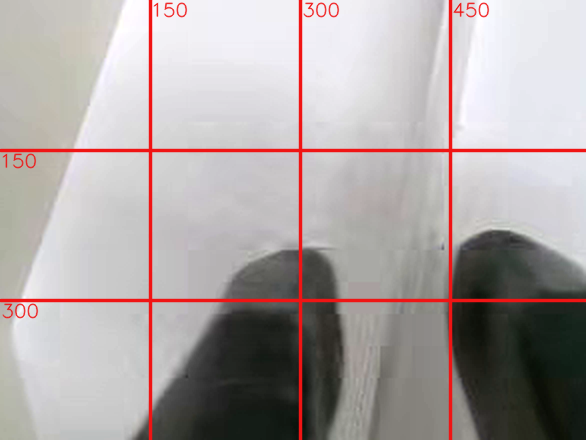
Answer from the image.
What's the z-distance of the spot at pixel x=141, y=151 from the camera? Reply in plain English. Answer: Depth: 0.143 metres.
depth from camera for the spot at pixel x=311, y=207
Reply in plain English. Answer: 0.132 metres or so.
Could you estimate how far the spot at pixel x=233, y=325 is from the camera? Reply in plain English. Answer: Estimated at 0.075 metres.
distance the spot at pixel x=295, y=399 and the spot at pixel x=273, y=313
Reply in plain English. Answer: It comes to 0.011 metres.
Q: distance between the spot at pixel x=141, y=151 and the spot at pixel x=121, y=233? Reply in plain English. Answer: About 0.016 metres apart.
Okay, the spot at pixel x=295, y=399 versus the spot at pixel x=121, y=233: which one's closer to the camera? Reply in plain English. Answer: Going with the spot at pixel x=295, y=399.
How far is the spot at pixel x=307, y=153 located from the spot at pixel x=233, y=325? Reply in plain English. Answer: About 0.066 metres.
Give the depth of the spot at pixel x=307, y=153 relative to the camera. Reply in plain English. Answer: The spot at pixel x=307, y=153 sits about 0.137 metres away.
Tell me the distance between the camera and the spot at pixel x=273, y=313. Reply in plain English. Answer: I'd estimate 0.076 metres.
